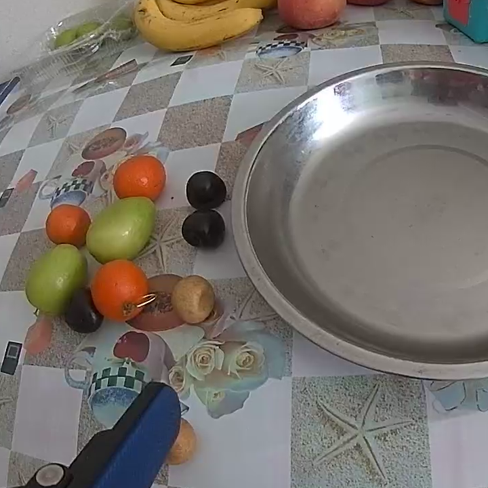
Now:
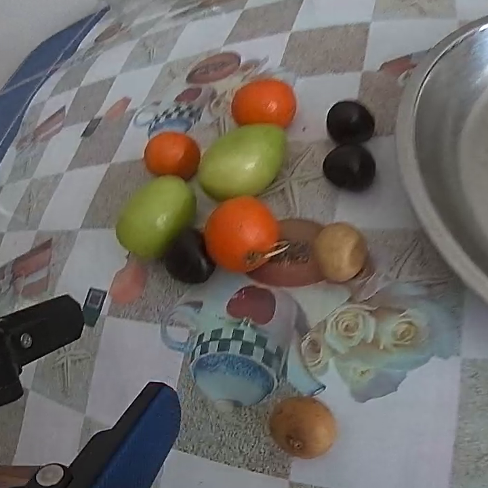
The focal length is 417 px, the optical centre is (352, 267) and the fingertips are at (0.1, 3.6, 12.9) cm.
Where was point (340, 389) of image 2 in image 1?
[199, 409]
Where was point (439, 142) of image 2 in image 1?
[272, 203]
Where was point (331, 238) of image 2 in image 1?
[183, 289]
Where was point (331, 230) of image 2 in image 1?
[184, 282]
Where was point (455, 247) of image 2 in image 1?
[273, 291]
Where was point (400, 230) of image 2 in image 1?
[242, 278]
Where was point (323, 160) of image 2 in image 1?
[182, 225]
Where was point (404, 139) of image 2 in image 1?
[238, 204]
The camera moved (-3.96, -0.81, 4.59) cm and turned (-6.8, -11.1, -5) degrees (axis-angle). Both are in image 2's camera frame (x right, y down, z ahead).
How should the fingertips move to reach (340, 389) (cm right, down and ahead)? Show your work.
Same point in image 1: (199, 409)
Lens distortion: too large to triangulate
Depth by eye ≈ 17.5 cm
Right of the camera ≈ -0.5 cm
Down from the camera ≈ 5.3 cm
From the fingertips = (right, down, depth) − fingertips = (-0.5, 5.3, 17.5) − (0.1, 3.6, 12.9) = (-0.6, 1.7, 4.6) cm
Would closing now pinch that exact spot? no
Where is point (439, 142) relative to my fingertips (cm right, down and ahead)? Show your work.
Same point in image 1: (272, 203)
Lens distortion: too large to triangulate
Depth by eye ≈ 20.3 cm
Right of the camera ≈ 4.4 cm
Down from the camera ≈ -6.4 cm
From the fingertips = (right, down, depth) − fingertips = (4.4, -6.4, 20.3) − (0.1, 3.6, 12.9) = (4.3, -10.0, 7.4) cm
Would closing now pinch that exact spot? no
